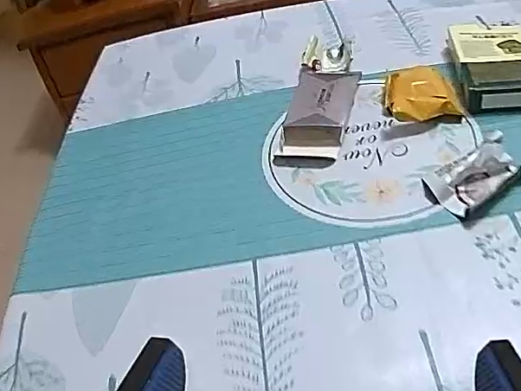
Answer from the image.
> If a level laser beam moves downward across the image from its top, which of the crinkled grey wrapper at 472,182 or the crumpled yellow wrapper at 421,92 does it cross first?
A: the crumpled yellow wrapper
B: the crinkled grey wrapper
A: the crumpled yellow wrapper
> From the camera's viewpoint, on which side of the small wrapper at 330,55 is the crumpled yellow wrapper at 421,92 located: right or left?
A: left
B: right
B: right
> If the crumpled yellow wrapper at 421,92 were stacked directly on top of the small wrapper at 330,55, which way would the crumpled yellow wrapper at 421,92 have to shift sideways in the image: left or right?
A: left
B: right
A: left
